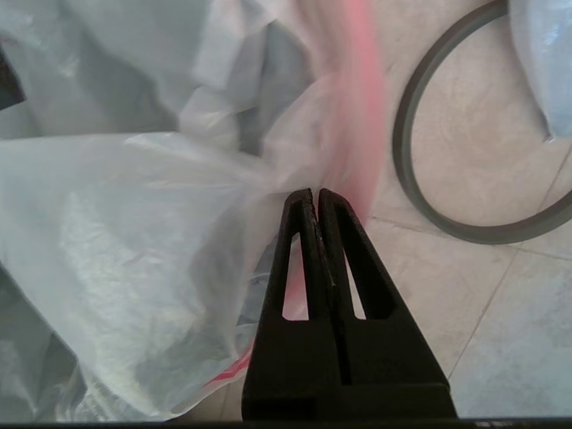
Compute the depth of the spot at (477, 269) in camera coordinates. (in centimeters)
46.7

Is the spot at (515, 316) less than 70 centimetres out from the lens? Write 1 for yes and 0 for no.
1

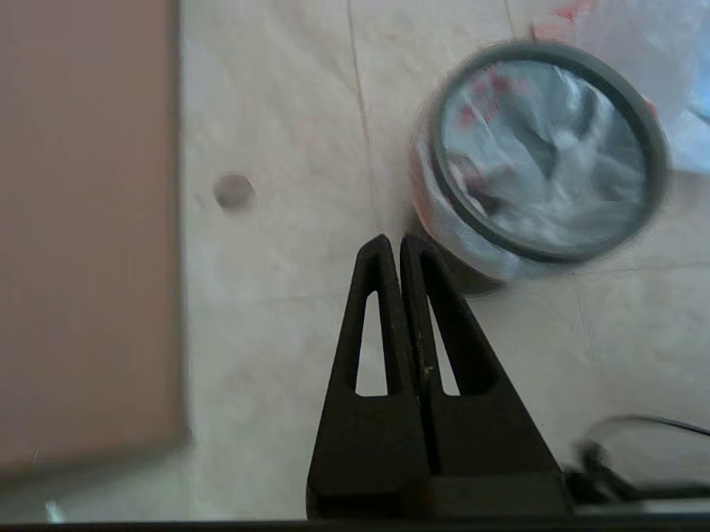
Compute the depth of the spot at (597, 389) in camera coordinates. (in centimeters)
71.3

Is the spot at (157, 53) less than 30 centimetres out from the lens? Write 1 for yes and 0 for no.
0

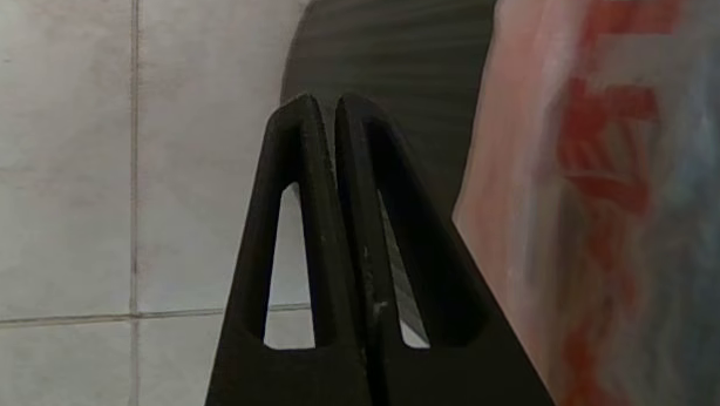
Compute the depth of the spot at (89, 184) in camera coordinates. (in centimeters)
31.8

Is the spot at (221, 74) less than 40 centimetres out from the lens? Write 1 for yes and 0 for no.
1

